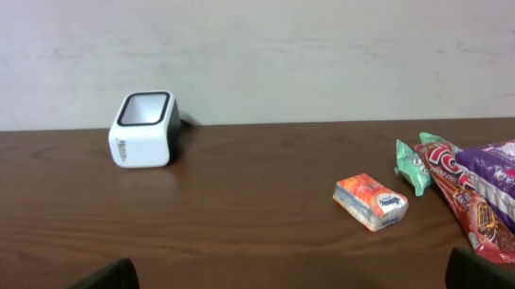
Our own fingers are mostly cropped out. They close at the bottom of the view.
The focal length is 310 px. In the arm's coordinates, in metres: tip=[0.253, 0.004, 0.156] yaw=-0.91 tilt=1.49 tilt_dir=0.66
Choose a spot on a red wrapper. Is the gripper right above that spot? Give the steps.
Red wrapper: pixel (497, 245)
Where the gripper would land: below the picture
Offset right in the picture ≈ 0.209 m
Offset up in the picture ≈ 0.167 m
Picture right, in the arm's axes = (cos(yaw), sin(yaw)) = (cos(-0.91), sin(-0.91)) = (0.614, -0.790)
Picture up, in the arm's axes = (-sin(yaw), cos(yaw)) = (0.790, 0.614)
Move = offset right · picture right + offset up · picture up = 0.209 · (0.614, -0.790) + 0.167 · (0.790, 0.614) = (0.260, -0.063) m
Goal = tip + move = (0.253, 0.004) + (0.260, -0.063) = (0.513, -0.059) m
Distance to move = √(0.260² + (-0.063)²) = 0.268 m
Lined up (within 0.02 m)? 0.268 ≥ 0.02, so no
